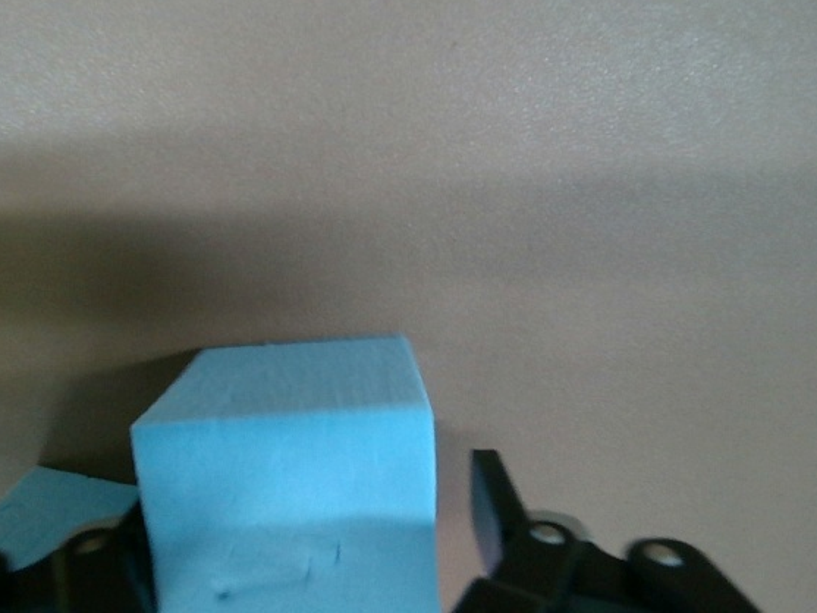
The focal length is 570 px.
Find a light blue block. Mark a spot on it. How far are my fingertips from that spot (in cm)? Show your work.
Where the fingertips would meet: pixel (335, 470), depth ≈ 16.4 cm
Light blue block: pixel (286, 455), depth ≈ 11.1 cm
Forward = object depth − fingertip depth = 11.1 − 16.4 = -5.3 cm
Right of the fingertips ≈ -0.6 cm
Down from the fingertips ≈ -2.2 cm
Straight-line distance = √(forward² + right² + down²) = √((-5.3)² + (-0.6)² + (-2.2)²) = 5.8 cm
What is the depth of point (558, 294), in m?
0.17
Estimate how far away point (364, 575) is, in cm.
11.6
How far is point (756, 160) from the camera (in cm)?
16.4
